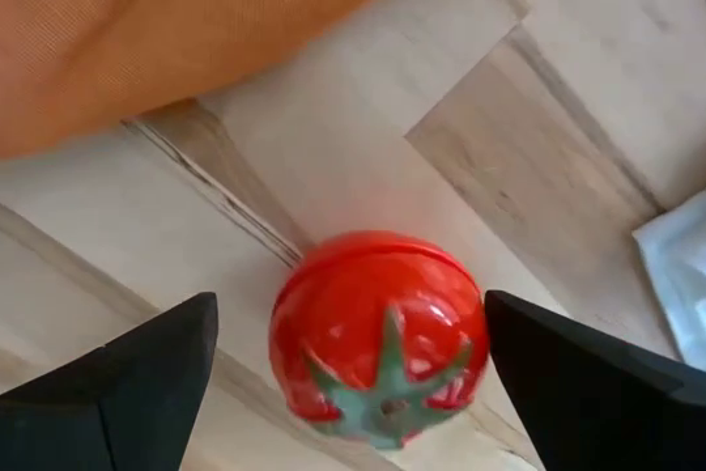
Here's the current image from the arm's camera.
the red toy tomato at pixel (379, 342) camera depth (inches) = 3
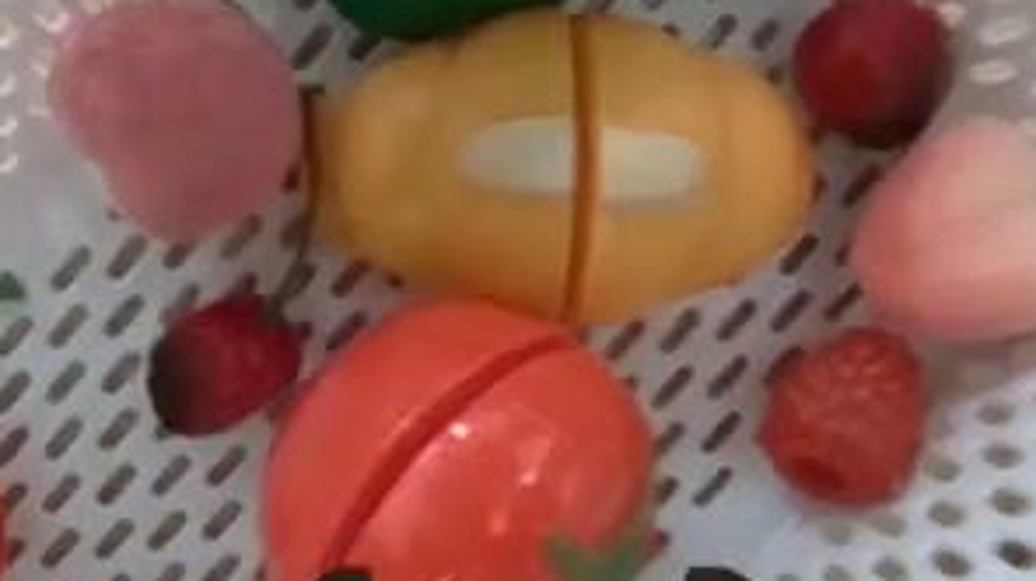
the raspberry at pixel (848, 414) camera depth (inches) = 7
